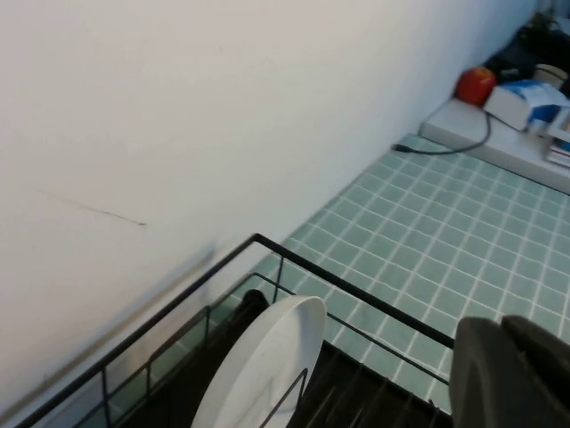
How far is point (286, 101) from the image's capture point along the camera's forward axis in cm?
53.9

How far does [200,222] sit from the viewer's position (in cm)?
51.0

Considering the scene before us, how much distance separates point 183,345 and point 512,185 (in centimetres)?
71.1

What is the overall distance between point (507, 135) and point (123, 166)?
0.95 meters

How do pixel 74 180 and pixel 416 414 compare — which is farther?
pixel 416 414

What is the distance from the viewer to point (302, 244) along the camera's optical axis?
31.15 inches

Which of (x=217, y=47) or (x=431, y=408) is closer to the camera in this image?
(x=217, y=47)

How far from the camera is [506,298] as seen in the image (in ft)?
2.50

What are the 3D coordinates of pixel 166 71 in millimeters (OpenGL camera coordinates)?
(-82, 101, -373)

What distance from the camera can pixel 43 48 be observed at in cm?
28.5

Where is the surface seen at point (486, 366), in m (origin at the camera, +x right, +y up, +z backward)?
(0.033, -0.025, -0.091)

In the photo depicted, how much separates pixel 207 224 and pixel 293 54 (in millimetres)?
180

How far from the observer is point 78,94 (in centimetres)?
31.9

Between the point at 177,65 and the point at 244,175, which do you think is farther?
the point at 244,175

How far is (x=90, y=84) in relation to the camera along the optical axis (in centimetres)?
32.2

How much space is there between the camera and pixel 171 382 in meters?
0.57

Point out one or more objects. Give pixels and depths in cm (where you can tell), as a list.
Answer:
- plate (266, 356)
- box (525, 100): 113.3 cm
- black cable (429, 152)

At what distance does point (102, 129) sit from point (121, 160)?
33mm
